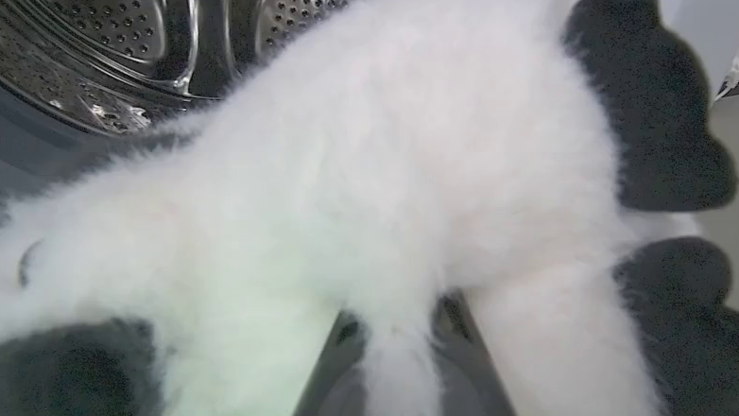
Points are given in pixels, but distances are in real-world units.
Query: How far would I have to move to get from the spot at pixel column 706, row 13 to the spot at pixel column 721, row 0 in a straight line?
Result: 1.0 centimetres.
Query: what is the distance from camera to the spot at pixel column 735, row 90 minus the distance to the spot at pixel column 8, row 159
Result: 79.5 centimetres.
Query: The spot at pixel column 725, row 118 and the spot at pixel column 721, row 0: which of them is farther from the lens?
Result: The spot at pixel column 725, row 118.
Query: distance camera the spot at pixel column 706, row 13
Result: 25.2 centimetres.
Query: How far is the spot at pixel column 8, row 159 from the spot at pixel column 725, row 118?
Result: 122.3 centimetres.
